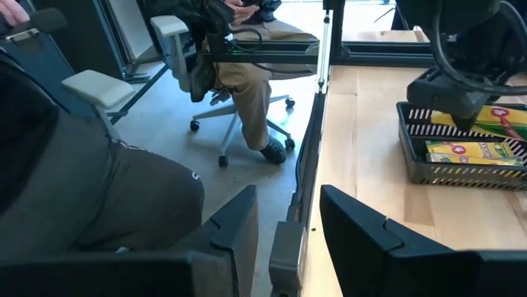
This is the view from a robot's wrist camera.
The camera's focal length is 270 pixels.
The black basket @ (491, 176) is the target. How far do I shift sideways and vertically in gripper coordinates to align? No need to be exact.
It's 0.23 metres right and 0.08 metres down in the gripper's frame.

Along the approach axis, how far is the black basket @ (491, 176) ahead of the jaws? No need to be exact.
About 0.16 metres, forward only.

